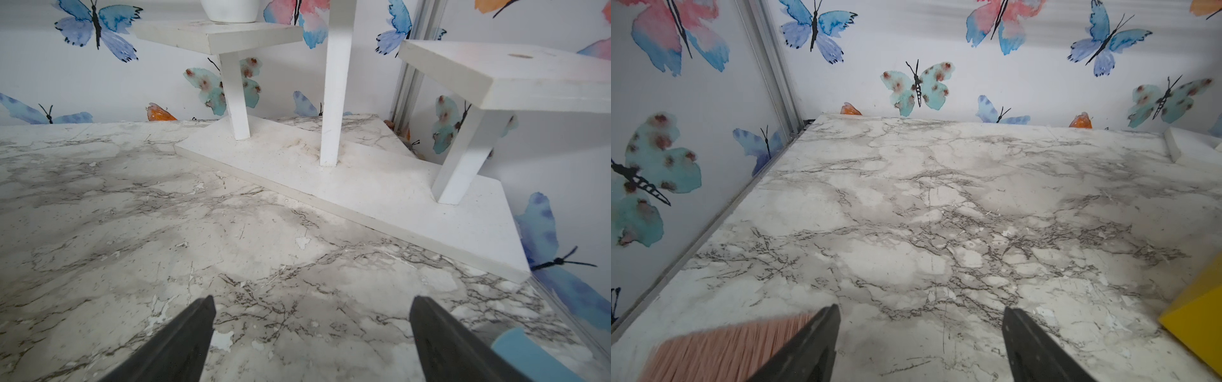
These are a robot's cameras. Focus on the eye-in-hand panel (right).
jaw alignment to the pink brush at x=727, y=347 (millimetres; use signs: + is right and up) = (-147, -83)
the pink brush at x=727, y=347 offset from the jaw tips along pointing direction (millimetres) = 34
